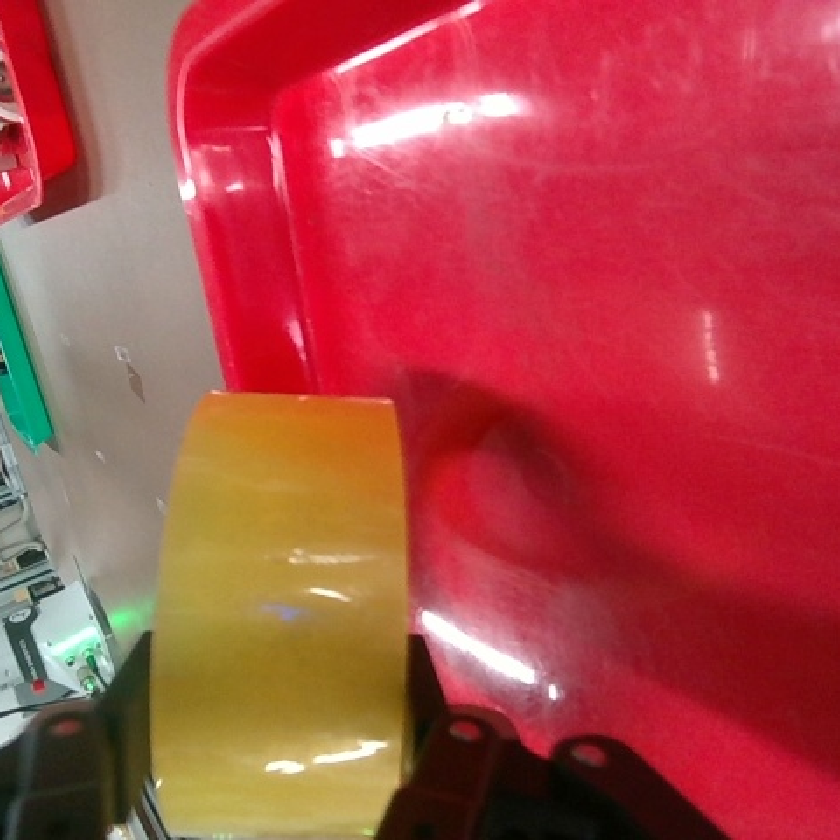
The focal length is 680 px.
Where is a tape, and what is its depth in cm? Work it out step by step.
Position in the image: (279, 594)
Endpoints: (154, 613), (406, 622)
Span in the image = √((406 - 154)² + (622 - 613)²) = 252 px
Physical span ≈ 4.9 cm
Distance from the camera = focal length × physical span / span in the image = 680 × 4.9 / 252 = 13.2 cm
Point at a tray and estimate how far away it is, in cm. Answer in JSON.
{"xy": [608, 298], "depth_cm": 14.4}
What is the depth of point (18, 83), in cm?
40.7
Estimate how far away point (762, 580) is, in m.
0.135
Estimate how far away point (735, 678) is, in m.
0.146
